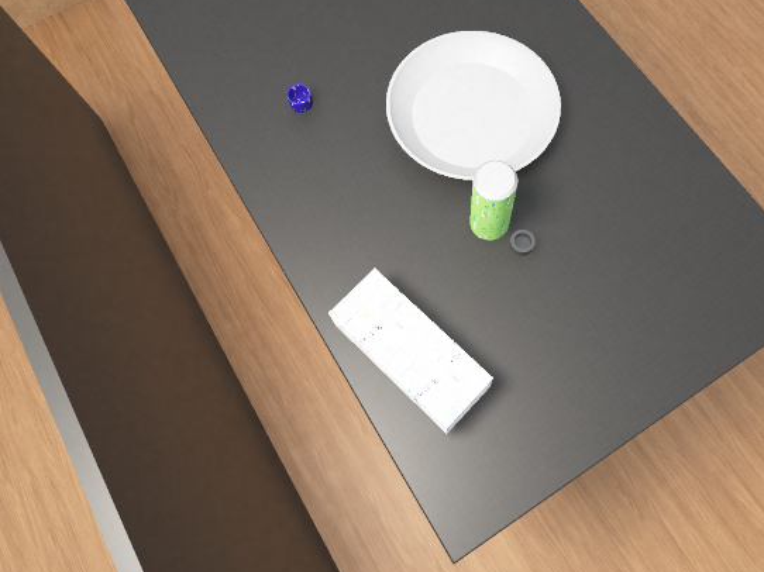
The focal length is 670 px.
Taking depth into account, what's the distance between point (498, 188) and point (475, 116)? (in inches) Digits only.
9
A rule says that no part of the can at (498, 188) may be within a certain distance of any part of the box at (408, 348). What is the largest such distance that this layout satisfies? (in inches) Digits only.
5
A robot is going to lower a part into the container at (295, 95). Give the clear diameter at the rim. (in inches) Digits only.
1
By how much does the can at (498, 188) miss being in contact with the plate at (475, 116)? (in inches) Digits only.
1
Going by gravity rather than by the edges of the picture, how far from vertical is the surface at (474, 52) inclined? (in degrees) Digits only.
49
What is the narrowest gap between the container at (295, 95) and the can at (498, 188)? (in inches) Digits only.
11
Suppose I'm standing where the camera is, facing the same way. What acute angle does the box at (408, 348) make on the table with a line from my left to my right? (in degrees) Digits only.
45
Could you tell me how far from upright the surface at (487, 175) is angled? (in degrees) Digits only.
89
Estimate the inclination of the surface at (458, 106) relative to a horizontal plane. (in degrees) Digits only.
0
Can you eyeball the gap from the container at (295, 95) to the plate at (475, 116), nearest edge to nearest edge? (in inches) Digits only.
4
